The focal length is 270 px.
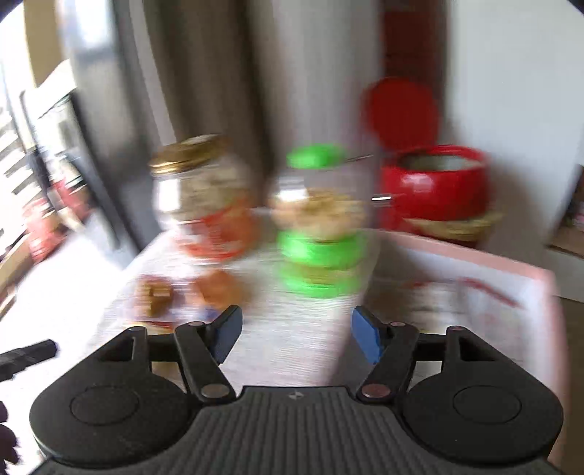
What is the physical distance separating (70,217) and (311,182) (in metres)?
1.759

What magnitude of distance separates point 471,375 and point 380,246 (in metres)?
0.208

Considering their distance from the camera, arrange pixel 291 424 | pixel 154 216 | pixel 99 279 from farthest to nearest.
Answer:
pixel 99 279
pixel 154 216
pixel 291 424

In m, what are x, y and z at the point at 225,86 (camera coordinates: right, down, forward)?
(-0.148, -0.338, 0.495)

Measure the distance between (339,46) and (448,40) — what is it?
13.51 inches

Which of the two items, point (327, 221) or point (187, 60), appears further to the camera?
point (187, 60)

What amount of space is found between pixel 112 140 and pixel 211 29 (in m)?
0.383

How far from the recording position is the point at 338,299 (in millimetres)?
277

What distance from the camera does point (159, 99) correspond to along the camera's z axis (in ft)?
1.364

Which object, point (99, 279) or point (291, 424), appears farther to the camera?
point (99, 279)

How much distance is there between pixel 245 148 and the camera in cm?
60.9

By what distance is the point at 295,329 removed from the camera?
25.5 cm

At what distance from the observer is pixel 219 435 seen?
43mm

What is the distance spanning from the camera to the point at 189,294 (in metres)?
0.269

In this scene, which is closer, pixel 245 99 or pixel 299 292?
pixel 299 292

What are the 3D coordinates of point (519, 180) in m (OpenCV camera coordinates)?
(0.656, -0.190, 0.575)

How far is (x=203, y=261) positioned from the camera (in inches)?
12.58

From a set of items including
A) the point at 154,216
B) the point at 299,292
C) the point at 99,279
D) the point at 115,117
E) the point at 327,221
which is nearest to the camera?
the point at 327,221

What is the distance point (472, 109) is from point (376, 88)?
0.922 feet

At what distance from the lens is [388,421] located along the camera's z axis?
47mm

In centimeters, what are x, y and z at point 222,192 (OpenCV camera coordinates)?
(-7.9, -5.8, 28.6)

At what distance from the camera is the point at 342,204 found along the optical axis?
218mm

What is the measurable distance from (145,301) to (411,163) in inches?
22.21
